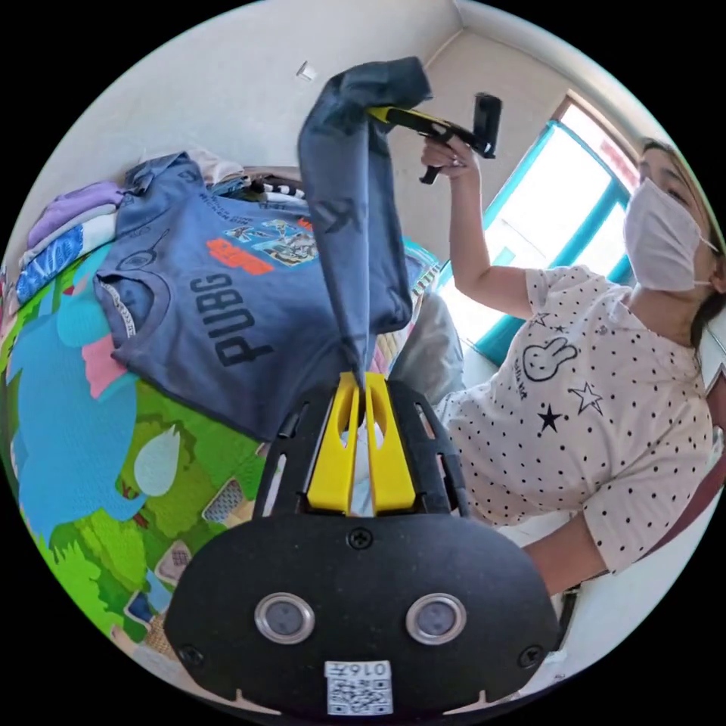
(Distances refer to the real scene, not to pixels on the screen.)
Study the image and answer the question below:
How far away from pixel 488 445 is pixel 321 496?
0.363m

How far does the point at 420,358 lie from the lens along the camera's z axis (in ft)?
2.162

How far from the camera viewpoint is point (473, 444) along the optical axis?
0.357 meters

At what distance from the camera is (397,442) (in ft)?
0.261

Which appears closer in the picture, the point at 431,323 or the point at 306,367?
the point at 306,367

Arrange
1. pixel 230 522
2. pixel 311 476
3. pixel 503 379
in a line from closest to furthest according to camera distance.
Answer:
pixel 311 476, pixel 230 522, pixel 503 379

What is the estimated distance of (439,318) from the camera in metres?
0.668

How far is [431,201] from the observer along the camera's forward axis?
4.891 feet

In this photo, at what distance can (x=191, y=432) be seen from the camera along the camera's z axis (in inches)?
6.56

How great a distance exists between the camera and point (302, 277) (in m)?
0.386

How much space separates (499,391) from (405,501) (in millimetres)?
367

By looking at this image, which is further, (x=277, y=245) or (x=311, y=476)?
(x=277, y=245)

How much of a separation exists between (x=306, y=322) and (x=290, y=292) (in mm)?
81

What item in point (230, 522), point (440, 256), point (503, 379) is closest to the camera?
point (230, 522)

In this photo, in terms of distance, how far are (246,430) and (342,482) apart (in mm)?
173

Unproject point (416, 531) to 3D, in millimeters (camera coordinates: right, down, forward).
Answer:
(14, 43, 46)

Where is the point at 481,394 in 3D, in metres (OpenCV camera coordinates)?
(0.243, 0.051, 0.409)

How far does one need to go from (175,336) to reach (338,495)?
28.7 cm

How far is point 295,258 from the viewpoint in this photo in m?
0.423

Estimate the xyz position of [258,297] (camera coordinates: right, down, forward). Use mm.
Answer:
(-172, -117, 308)

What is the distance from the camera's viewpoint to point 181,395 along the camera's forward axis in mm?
174

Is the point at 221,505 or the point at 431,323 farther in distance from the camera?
the point at 431,323

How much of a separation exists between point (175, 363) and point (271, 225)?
50.7 centimetres
